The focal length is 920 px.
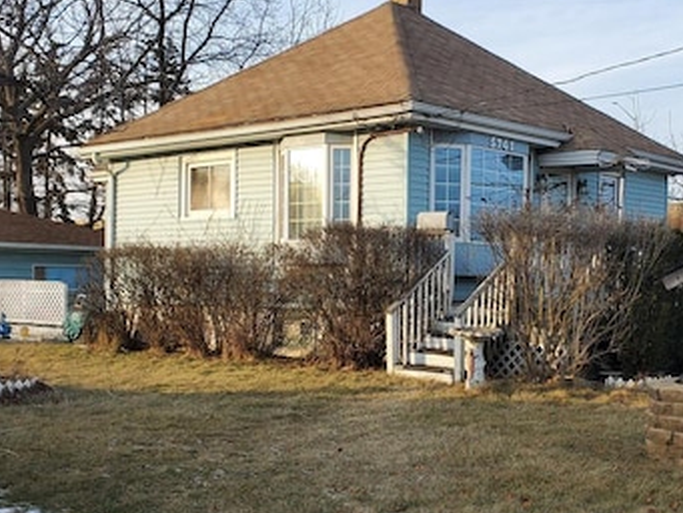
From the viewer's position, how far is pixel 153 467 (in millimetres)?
7334

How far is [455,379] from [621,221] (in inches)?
111

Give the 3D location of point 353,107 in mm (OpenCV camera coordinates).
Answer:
(206, -2390, 14812)

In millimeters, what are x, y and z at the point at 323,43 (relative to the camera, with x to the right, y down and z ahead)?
(-357, -4476, 19486)

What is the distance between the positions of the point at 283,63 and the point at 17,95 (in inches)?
547

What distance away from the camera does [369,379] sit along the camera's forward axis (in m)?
11.9

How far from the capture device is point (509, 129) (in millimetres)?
15470

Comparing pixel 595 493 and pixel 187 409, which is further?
pixel 187 409

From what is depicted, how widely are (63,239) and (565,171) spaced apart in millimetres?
14029

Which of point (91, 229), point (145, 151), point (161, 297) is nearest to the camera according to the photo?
point (161, 297)

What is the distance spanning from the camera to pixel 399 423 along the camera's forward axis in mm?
8892

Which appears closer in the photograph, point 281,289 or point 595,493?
point 595,493

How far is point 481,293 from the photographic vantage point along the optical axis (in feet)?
37.8

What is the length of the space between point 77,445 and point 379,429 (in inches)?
107

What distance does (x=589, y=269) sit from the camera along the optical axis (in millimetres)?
10535

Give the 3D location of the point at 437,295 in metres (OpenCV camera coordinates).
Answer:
(1.33, 0.54, 12.58)

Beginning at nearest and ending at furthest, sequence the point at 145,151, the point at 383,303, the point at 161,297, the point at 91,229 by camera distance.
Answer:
the point at 383,303, the point at 161,297, the point at 145,151, the point at 91,229

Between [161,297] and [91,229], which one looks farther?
[91,229]

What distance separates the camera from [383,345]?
12.7m

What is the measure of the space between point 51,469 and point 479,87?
37.2 feet

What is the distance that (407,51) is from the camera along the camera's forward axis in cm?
1675

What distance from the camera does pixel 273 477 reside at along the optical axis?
692 centimetres

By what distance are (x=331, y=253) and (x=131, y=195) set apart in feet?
27.5
